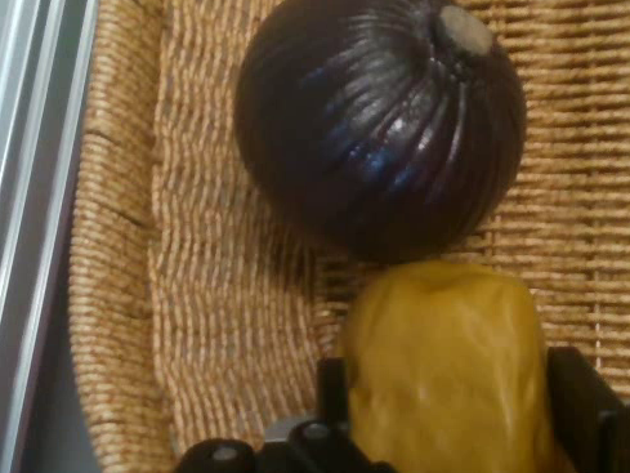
Question: Would you say the yellow pepper near column 450, row 393 is behind the surface at column 165, row 376, depth-wise, from the camera's view?
Answer: No

Question: Would you say the dark purple onion near column 381, row 110 is behind the surface at column 266, row 373, depth-wise, from the camera's view?
Answer: No

Question: Would you say the surface at column 215, row 410 is behind the surface at column 459, row 126, depth-wise, from the camera's view?
Answer: Yes

Question: If you measured straight from the yellow pepper near column 450, row 393 to the dark purple onion near column 381, row 110 with a ruler, what would you get, in mm?
Answer: 63 millimetres

